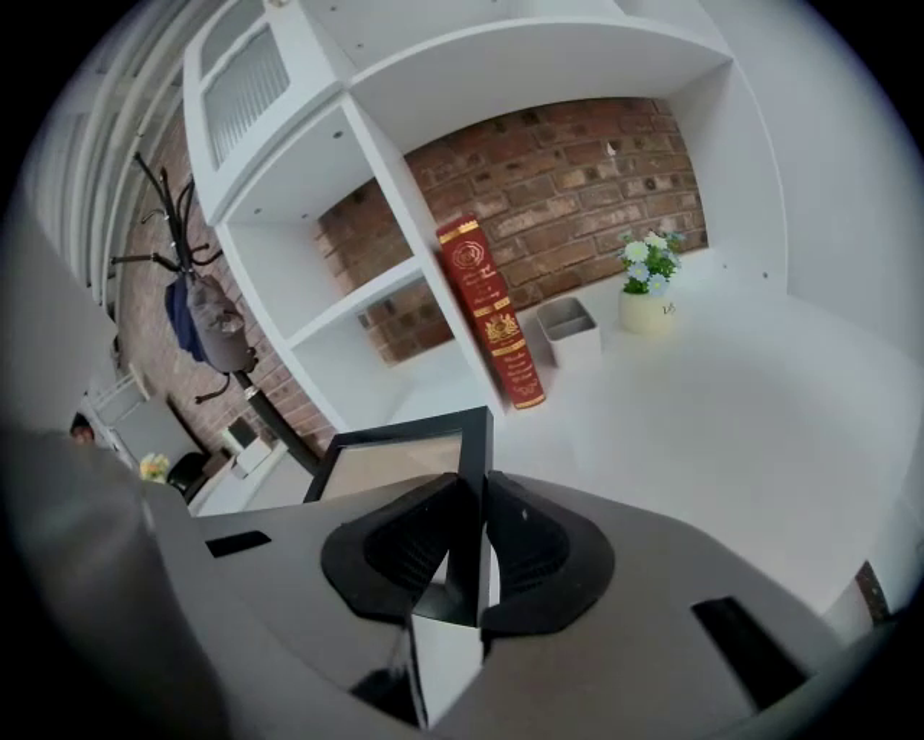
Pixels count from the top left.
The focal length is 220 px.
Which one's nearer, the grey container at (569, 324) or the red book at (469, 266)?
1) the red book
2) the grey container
1) the red book
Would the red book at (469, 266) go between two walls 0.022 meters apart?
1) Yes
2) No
2) No
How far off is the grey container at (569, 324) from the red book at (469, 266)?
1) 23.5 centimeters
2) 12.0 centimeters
1) 23.5 centimeters
